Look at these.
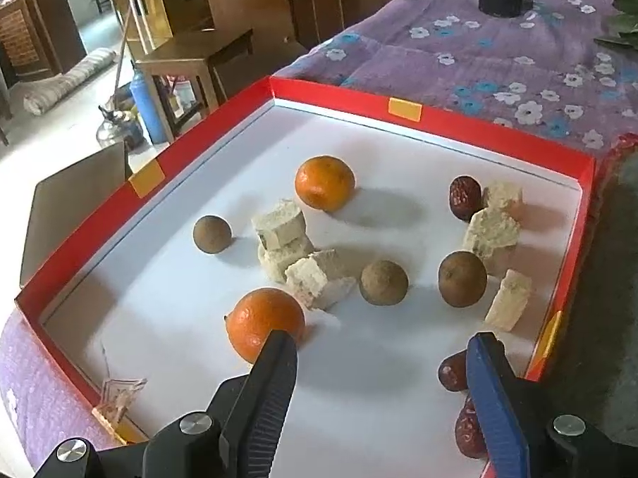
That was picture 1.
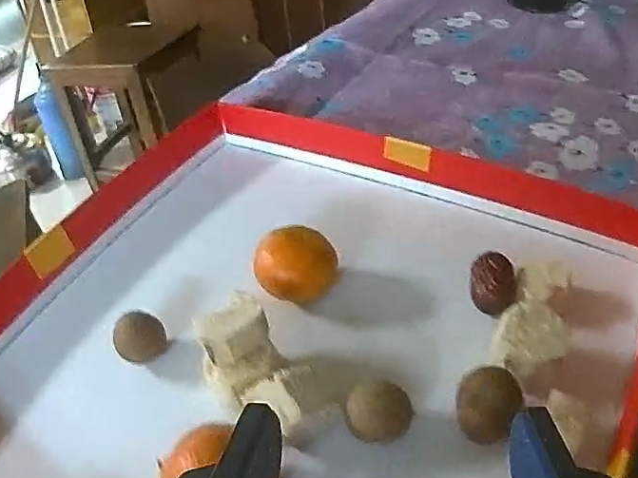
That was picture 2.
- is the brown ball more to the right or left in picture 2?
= right
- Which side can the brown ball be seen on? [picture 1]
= right
